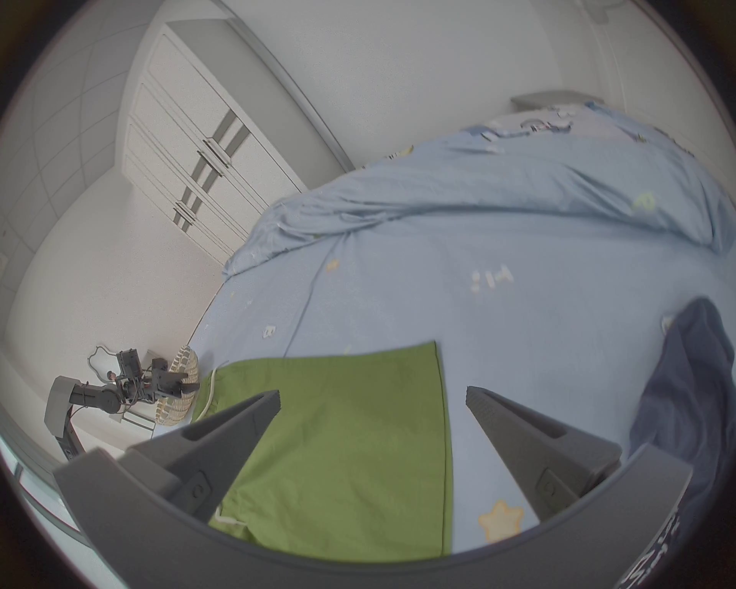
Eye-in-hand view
Compare the depth of the point at (372, 344) and the point at (249, 219); which is closer to the camera?
The point at (372, 344).
what is distance of the point at (398, 370) to the camera
Use centimeters. A rough figure will do. Don't use digits.
Twenty centimetres.
Which one is less deep in the scene, the point at (215, 171) or the point at (191, 259)?
The point at (215, 171).
Compute the depth of the point at (316, 296) in camera coordinates. Use centimeters. A rough figure will do. Don't use digits.
Thirty-seven centimetres.
At what distance from the camera does the point at (475, 171) appear in centimeters? A rough figure will do. Don't use digits.
Twenty-five centimetres.
What's the as-the-crow-flies distance from the point at (475, 171) to the point at (398, 370) in centimeters? A rough figure will do. Don't use digits.
Thirty-one centimetres.
